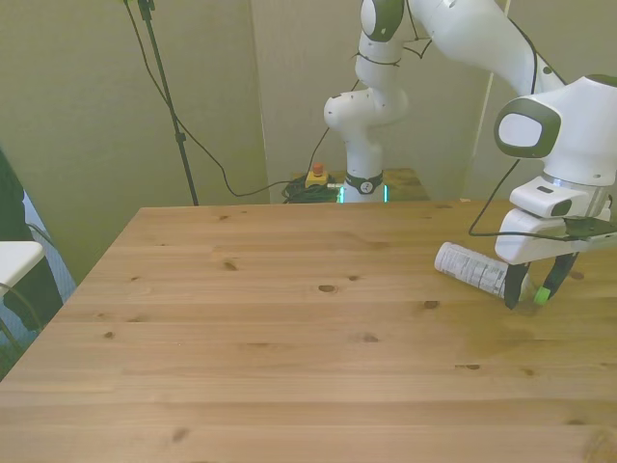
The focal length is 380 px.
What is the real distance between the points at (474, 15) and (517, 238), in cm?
37.0
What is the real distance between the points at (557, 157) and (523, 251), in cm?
13.7
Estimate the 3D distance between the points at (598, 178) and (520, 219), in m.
0.105
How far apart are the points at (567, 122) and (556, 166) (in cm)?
5.9
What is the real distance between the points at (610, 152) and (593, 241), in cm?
17.4
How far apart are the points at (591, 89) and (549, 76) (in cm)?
17.2
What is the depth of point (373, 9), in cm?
73.8
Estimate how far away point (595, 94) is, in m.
0.472
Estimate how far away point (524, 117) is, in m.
0.539
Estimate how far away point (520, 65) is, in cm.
65.0
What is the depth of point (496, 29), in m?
0.619
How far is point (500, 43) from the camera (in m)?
0.634
